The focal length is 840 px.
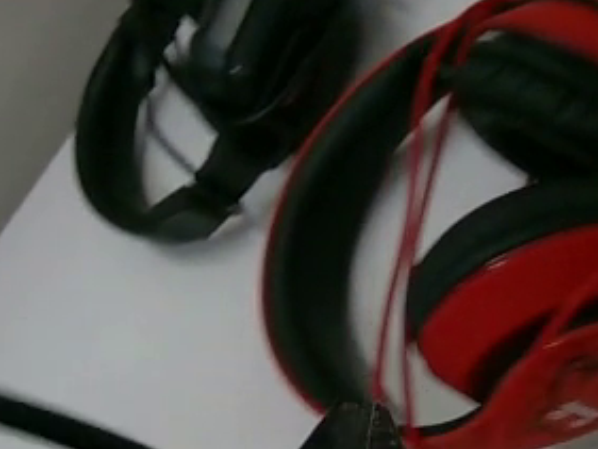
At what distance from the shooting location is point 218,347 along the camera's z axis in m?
0.41

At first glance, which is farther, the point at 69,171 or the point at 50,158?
the point at 50,158

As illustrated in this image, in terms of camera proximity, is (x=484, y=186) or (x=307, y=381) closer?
(x=307, y=381)

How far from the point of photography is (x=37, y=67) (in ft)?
1.99

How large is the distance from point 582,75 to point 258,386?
0.690 ft

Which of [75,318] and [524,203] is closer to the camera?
[524,203]

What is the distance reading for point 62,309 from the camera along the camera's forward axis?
50.8cm

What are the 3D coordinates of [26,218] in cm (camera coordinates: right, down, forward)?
(-18.0, -0.3, 58.1)

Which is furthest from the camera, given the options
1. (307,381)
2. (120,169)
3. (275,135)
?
(120,169)

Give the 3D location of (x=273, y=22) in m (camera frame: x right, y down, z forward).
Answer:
(-0.010, -0.086, 0.376)

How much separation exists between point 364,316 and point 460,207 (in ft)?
0.20

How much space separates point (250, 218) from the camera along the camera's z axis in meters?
0.43

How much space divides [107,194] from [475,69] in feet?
0.88

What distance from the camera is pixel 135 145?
1.685 feet

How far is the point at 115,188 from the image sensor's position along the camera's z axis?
480mm

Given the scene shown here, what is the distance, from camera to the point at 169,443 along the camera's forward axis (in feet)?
1.31

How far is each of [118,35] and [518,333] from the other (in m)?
0.35

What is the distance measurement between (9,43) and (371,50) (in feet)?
0.95

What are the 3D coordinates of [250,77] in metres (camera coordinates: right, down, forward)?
(-0.020, -0.063, 0.378)

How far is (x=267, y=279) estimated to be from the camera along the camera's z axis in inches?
13.63

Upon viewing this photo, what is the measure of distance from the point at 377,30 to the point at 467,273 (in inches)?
8.89

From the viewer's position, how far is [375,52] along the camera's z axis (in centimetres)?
41.5

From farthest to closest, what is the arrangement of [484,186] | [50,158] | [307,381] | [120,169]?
[50,158]
[120,169]
[484,186]
[307,381]
